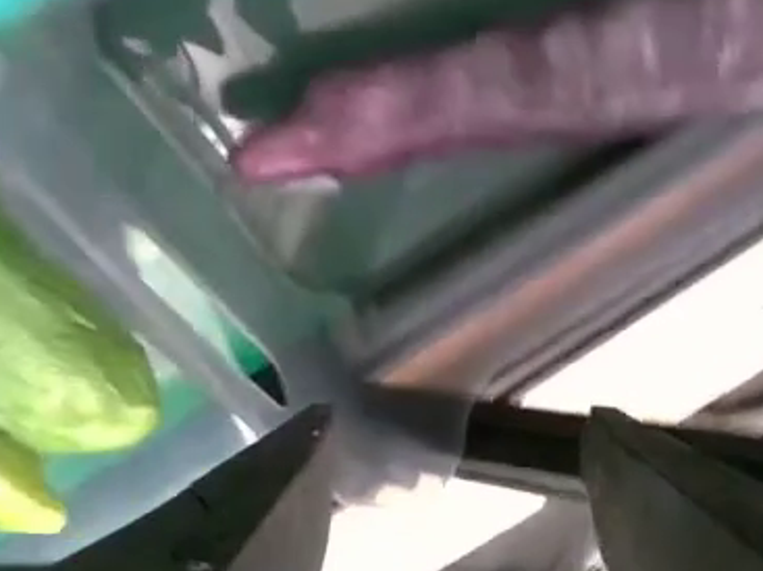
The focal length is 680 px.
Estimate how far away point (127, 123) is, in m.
0.167
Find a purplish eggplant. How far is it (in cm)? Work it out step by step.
Pixel: (560, 65)
Edges: (539, 23), (559, 138)
Apparent span = √((559 - 539)² + (138 - 23)²) = 117 px
True span ≈ 2.9 cm
Distance from the camera = focal length · true span / apparent span = 680 · 2.9 / 117 = 16.9 cm
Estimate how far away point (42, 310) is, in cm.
14.8
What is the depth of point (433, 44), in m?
0.181
